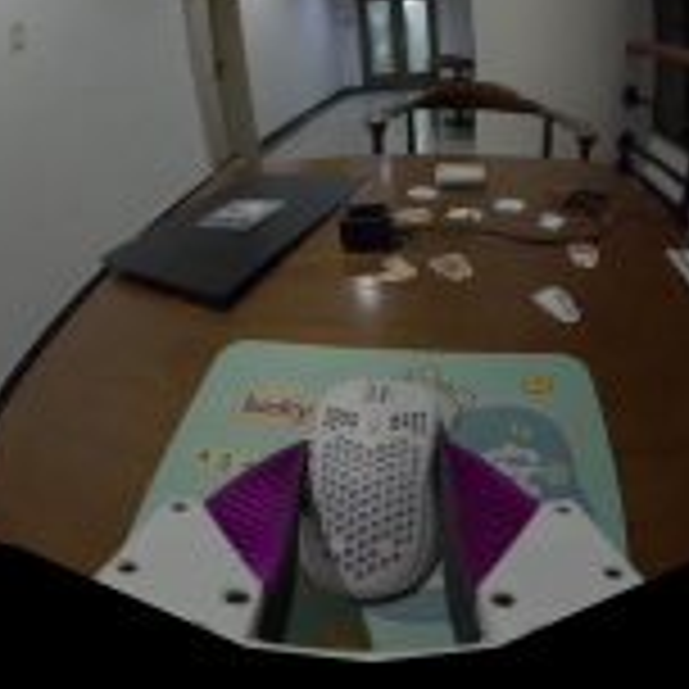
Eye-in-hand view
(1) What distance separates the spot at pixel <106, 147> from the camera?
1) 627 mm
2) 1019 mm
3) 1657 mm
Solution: 3)
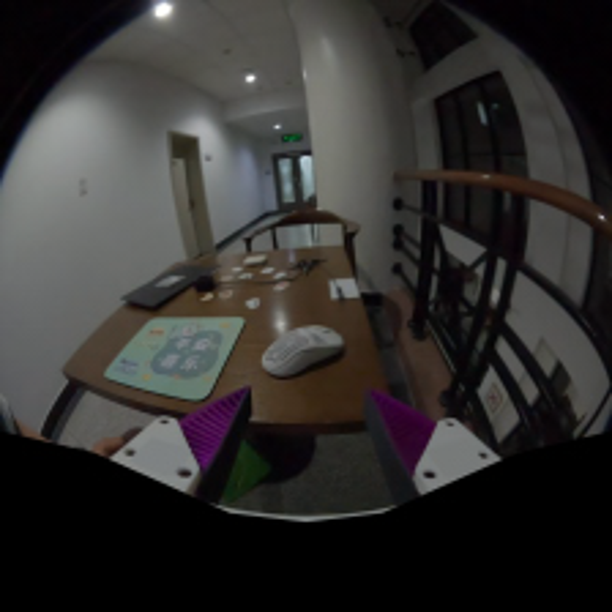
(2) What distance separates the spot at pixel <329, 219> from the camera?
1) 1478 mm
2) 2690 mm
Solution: 1)
